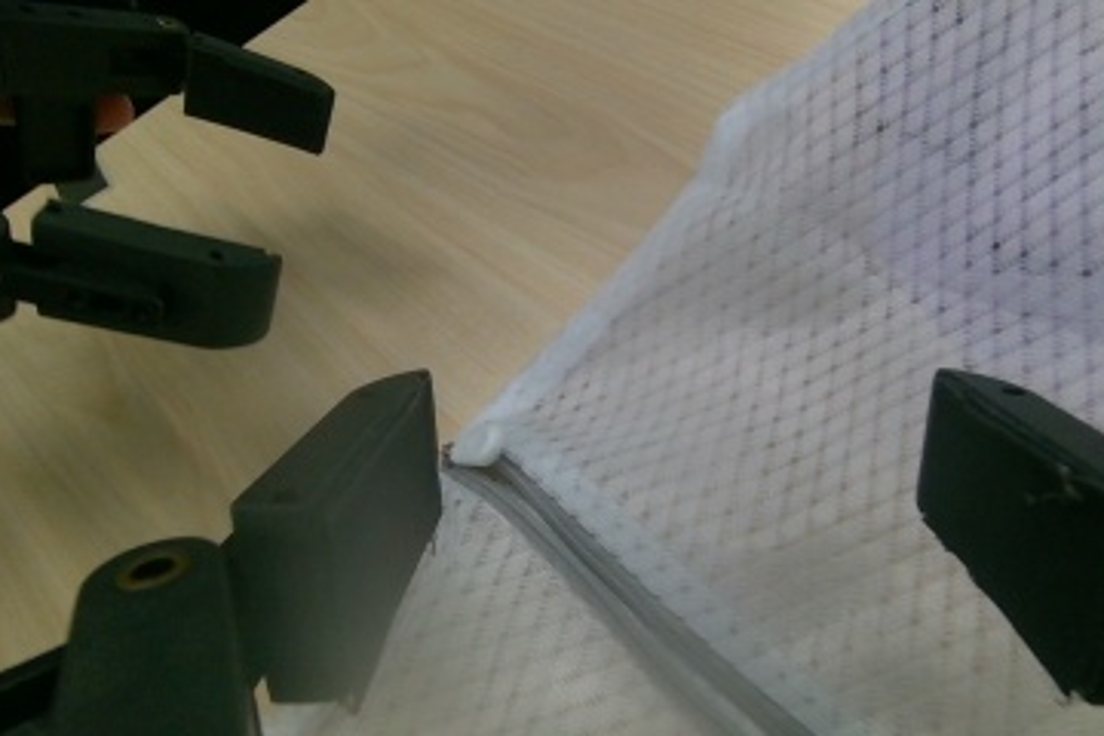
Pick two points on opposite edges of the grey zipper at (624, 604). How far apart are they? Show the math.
Physical size ≈ 1.2 cm
Edges: (607, 624), (642, 586)
Size in pixels = √((642 - 607)² + (624 - 586)²) = 52 px
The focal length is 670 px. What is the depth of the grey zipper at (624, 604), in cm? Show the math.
Depth = focal length × physical size / size in pixels = 670 × 1.2 / 52 = 15.5 cm
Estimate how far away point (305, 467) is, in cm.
7.2
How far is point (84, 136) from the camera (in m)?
0.19
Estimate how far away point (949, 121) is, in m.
0.17
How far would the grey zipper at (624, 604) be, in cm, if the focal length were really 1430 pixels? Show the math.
Depth = focal length × physical size / size in pixels = 1430 × 1.2 / 52 = 33.0 cm
